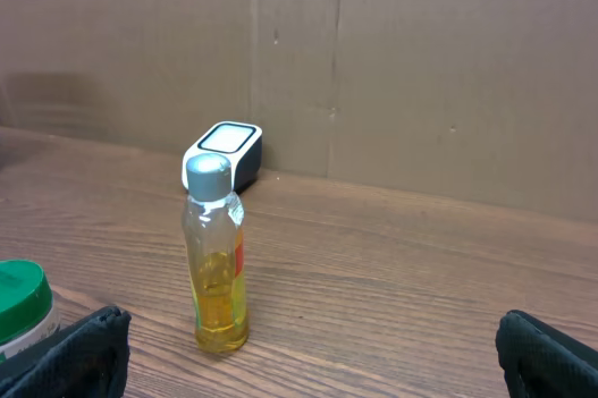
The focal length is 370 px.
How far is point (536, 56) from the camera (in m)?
0.504
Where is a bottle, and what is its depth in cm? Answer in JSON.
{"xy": [213, 216], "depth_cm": 26.3}
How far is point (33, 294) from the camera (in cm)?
24.2
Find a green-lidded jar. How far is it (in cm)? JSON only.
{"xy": [11, 319], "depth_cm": 22.8}
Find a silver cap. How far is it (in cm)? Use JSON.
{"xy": [208, 166], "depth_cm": 25.4}
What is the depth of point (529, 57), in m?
0.507
